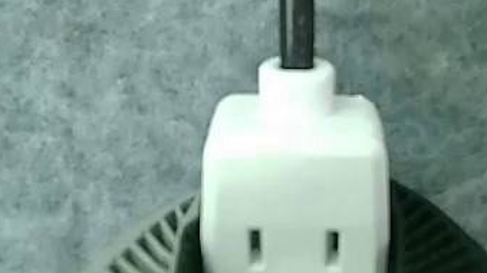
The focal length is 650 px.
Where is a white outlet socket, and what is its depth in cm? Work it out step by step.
Location: (295, 163)
Endpoints: (200, 222), (388, 222)
Apparent span = 388 - 200 = 188 px
True span ~ 3.0 cm
Depth = focal length * true span / apparent span = 650 * 3.0 / 188 = 10.4 cm
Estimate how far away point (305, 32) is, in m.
0.099
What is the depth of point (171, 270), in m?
0.098
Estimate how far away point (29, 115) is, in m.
0.136
